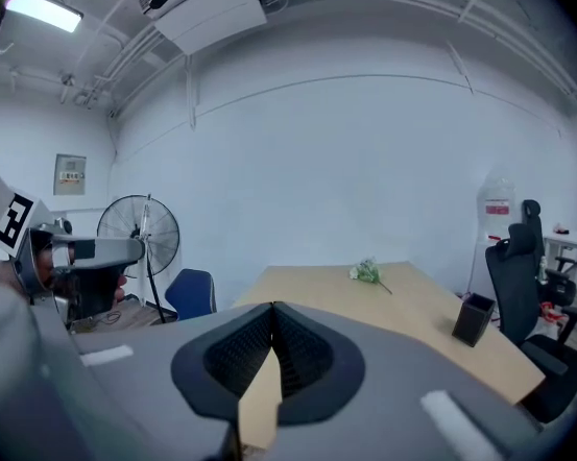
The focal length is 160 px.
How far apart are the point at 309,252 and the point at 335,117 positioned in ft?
3.20

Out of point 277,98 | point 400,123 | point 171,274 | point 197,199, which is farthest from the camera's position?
point 171,274

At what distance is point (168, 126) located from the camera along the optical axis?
48.43 inches

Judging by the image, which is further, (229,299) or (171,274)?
(171,274)

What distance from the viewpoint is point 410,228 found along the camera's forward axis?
0.95m

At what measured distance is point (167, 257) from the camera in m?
1.44

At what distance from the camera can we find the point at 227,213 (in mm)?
1206

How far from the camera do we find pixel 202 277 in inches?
35.33

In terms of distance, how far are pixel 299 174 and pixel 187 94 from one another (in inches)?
56.84

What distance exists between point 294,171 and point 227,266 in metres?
0.94

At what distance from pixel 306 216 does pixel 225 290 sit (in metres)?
0.97

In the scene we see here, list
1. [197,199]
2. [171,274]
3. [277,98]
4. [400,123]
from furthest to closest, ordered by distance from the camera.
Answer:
1. [171,274]
2. [197,199]
3. [277,98]
4. [400,123]

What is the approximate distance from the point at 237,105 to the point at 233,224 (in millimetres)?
1014

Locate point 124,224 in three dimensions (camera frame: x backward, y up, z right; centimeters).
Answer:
(-108.2, 4.6, -159.5)

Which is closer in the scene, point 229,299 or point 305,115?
point 305,115

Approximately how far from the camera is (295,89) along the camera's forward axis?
964 mm

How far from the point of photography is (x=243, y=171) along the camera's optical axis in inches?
44.61

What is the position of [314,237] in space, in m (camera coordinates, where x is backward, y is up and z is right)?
(-1.091, -0.047, 0.181)

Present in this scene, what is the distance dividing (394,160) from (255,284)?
119.9 centimetres

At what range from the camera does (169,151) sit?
1262 millimetres

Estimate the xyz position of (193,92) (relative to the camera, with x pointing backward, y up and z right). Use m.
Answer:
(-1.103, 1.407, -0.924)

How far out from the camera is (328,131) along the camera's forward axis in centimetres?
97.5

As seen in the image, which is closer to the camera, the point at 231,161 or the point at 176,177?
the point at 231,161
